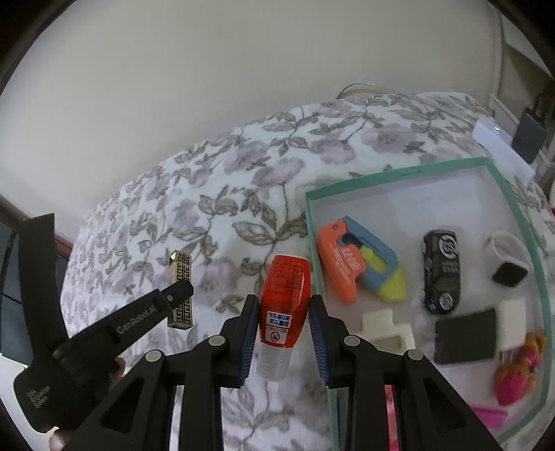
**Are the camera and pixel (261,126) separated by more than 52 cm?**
no

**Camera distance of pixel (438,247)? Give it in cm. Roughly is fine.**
14 cm

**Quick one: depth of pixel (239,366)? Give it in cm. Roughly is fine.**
7 cm

